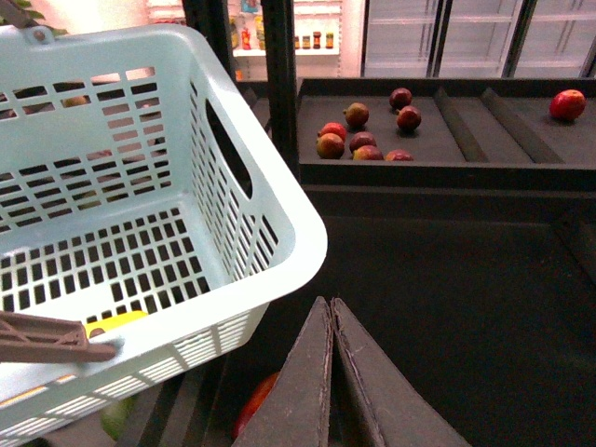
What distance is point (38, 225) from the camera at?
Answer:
39 centimeters
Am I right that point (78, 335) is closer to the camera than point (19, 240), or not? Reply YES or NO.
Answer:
YES
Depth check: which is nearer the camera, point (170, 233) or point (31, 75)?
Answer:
Point (31, 75)
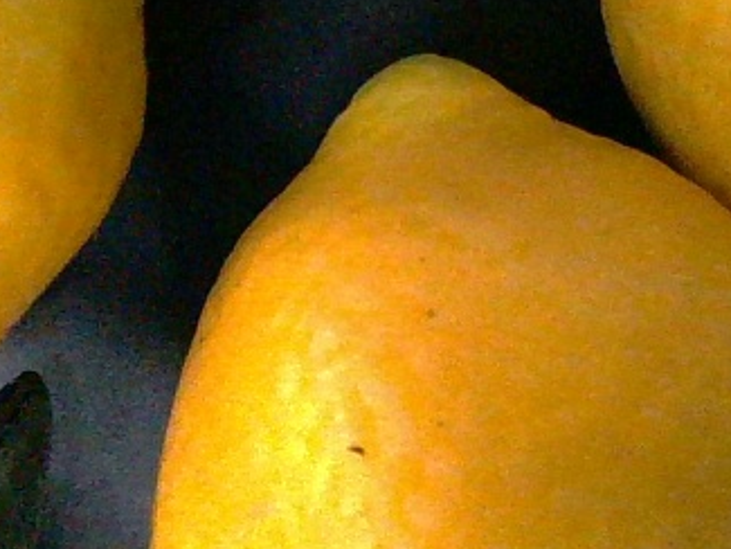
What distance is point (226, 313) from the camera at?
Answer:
7 centimeters
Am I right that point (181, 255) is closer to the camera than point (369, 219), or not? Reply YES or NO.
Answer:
NO
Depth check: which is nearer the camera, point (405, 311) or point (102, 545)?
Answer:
Point (405, 311)
